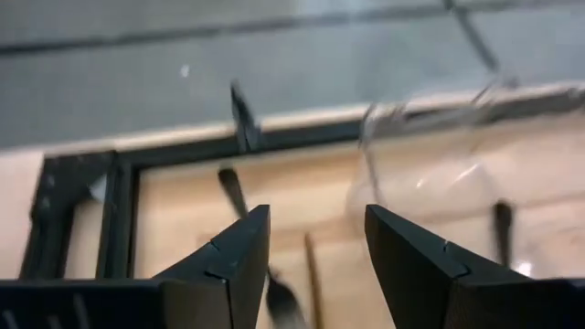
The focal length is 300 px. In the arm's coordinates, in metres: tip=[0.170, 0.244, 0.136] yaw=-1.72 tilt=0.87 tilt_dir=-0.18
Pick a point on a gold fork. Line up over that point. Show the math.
Gold fork: pixel (313, 273)
Where the gripper would land: (302, 282)
Error right in the picture ~ 0.009 m
Error up in the picture ~ 0.007 m
Picture right, in the arm's axes = (cos(yaw), sin(yaw)) = (cos(-1.72), sin(-1.72)) = (-0.149, -0.989)
Picture up, in the arm's axes = (-sin(yaw), cos(yaw)) = (0.989, -0.149)
Move = error right * picture right + error up * picture up = 0.009 * (-0.149, -0.989) + 0.007 * (0.989, -0.149) = (0.006, -0.010) m
New position = tip + move = (0.170, 0.244) + (0.006, -0.010) = (0.176, 0.234) m
Length of the move = sqrt(0.006**2 + (-0.010)**2) = 0.012 m
Lined up before the move (within 0.02 m)? 0.012 < 0.02, so yes
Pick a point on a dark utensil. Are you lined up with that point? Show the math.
Dark utensil: pixel (233, 186)
Where the gripper would land: (302, 282)
Error right in the picture ~ -0.063 m
Error up in the picture ~ 0.084 m
Picture right, in the arm's axes = (cos(yaw), sin(yaw)) = (cos(-1.72), sin(-1.72)) = (-0.149, -0.989)
Picture up, in the arm's axes = (-sin(yaw), cos(yaw)) = (0.989, -0.149)
Move = error right * picture right + error up * picture up = -0.063 * (-0.149, -0.989) + 0.084 * (0.989, -0.149) = (0.092, 0.050) m
New position = tip + move = (0.170, 0.244) + (0.092, 0.050) = (0.262, 0.294) m
Length of the move = sqrt(0.092**2 + 0.050**2) = 0.105 m
Lined up (within 0.02 m)? 0.105 >= 0.02, so no
